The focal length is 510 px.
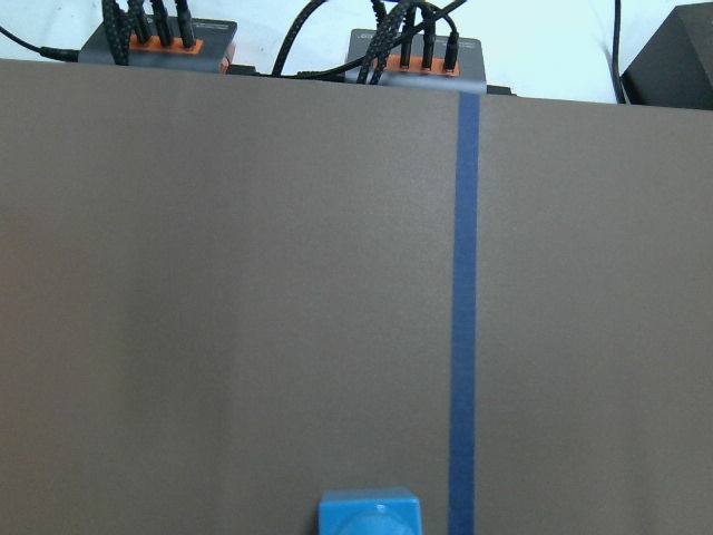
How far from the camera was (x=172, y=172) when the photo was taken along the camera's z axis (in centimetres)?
23.5

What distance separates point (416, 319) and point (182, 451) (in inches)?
4.19

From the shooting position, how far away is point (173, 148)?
23.8cm

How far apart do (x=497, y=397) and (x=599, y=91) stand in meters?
0.281

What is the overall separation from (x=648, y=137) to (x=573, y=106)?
3.9 centimetres

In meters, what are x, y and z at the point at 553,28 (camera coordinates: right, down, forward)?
(0.152, -0.185, 0.400)

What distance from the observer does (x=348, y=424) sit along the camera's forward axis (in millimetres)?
204

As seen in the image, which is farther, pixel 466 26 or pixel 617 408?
pixel 466 26

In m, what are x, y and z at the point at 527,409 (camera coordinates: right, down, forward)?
(0.068, 0.058, 0.208)

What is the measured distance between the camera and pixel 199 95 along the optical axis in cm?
24.8

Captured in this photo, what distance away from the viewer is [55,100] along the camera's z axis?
0.244m

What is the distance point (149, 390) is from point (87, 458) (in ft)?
0.107

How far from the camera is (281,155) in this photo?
0.786ft

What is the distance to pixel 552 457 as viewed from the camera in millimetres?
203

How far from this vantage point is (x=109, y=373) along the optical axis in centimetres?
20.6

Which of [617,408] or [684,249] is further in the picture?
[684,249]

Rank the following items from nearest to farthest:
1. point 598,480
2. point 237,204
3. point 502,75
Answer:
point 598,480
point 237,204
point 502,75

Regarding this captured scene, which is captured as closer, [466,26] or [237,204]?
[237,204]

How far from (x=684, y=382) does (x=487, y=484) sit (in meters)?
0.094

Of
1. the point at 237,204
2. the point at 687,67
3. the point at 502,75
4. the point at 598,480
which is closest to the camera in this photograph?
the point at 598,480

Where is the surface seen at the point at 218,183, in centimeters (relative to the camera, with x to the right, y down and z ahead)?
(-6.3, -3.8, 23.4)

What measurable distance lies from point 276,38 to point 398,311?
26.7cm

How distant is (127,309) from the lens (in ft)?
0.705
